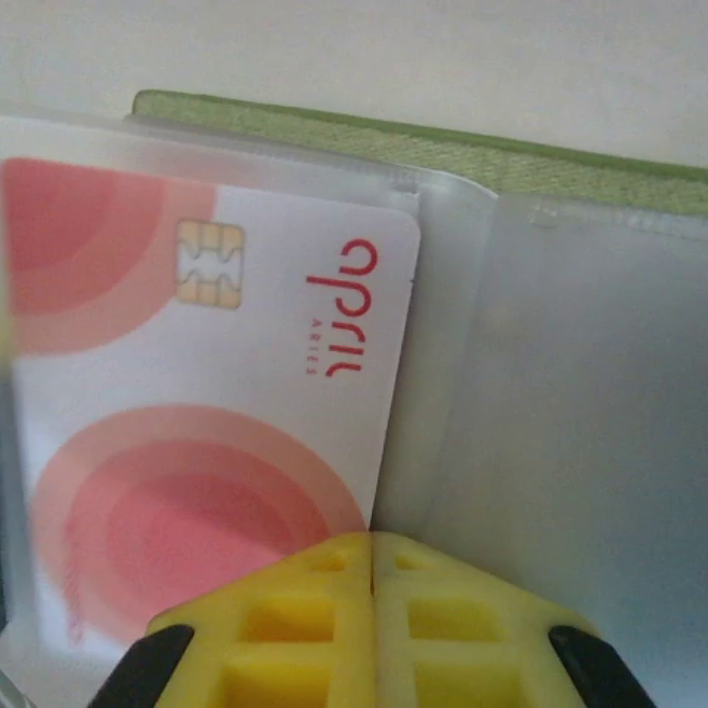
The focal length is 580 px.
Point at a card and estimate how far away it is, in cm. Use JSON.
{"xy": [210, 331], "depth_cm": 8.0}
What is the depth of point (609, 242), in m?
0.07
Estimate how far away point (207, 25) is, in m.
0.10
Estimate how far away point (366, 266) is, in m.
0.07
